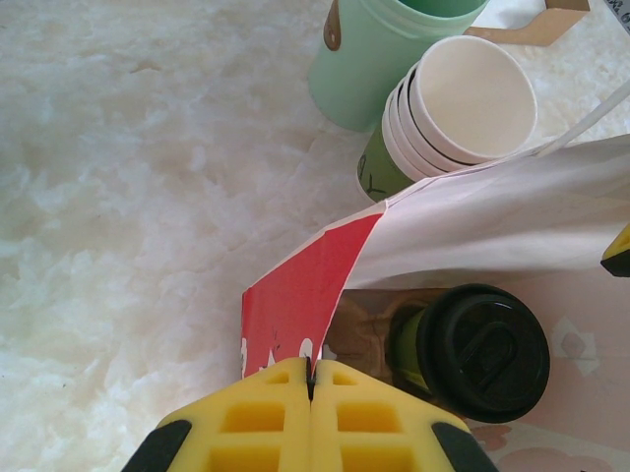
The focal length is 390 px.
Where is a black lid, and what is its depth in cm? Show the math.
Location: (482, 346)
Edges: (482, 285), (482, 420)
Apparent size = 420 - 285 = 135 px
Physical size ≈ 8.4 cm
Depth = focal length · physical size / apparent size = 390 · 8.4 / 135 = 24.3 cm
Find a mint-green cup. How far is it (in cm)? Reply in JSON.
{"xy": [375, 38], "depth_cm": 28.4}
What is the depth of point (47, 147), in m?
0.335
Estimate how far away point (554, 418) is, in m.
0.268
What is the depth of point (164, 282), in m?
0.332
